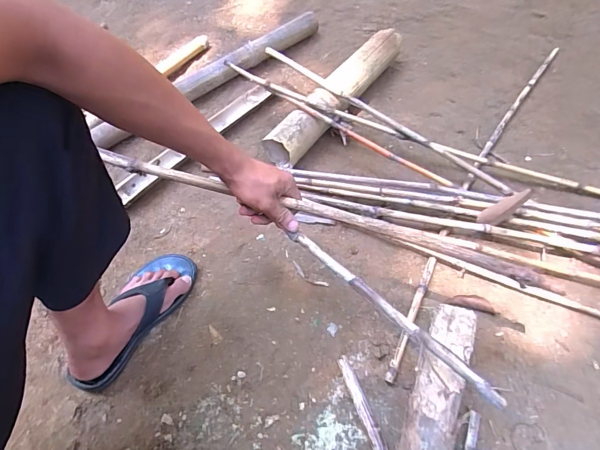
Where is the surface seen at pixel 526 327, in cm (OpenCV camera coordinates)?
(39.7, 18.2, 72.9)

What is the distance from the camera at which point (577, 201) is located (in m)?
0.87

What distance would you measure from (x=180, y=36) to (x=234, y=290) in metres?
0.86

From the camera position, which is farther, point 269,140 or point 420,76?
point 420,76

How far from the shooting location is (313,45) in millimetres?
1136

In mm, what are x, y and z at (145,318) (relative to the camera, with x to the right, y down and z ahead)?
(-270, 162, 641)

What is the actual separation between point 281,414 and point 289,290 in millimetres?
218

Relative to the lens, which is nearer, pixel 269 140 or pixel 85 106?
pixel 85 106

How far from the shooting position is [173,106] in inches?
15.21

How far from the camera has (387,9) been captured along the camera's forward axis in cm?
118.6

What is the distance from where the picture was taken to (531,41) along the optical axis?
1.12 meters

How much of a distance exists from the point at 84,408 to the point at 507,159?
38.99 inches

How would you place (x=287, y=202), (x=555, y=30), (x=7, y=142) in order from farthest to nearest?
(x=555, y=30) > (x=287, y=202) > (x=7, y=142)

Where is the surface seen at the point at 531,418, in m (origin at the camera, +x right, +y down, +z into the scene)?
(0.360, 0.305, 0.647)

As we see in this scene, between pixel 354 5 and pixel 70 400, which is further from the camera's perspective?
pixel 354 5

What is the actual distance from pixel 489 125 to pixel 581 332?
489 millimetres

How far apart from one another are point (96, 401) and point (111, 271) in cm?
25.0

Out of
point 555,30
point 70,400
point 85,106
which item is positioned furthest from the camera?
point 555,30

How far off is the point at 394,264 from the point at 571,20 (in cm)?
96.2

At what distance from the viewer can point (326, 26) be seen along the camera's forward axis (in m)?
1.16

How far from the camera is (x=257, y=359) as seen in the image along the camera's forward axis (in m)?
0.67

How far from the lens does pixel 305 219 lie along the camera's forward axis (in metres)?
0.82

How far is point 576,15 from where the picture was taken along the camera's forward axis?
1190 mm
